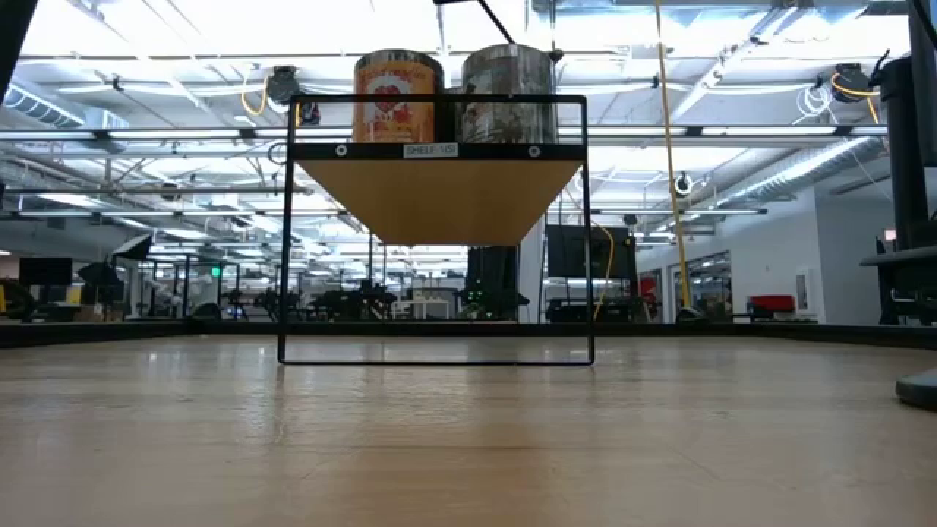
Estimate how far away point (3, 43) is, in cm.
40.4
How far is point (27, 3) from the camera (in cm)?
41.9
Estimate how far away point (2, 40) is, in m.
0.40
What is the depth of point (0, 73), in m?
0.41
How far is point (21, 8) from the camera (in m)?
0.41
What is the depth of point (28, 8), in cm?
42.2
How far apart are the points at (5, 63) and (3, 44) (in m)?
0.01
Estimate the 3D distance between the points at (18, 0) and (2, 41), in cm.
4.0
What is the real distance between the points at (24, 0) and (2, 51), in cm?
5.1
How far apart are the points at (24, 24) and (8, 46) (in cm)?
2.7
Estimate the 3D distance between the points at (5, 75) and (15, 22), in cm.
4.6
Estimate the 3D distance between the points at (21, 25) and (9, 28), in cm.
1.4
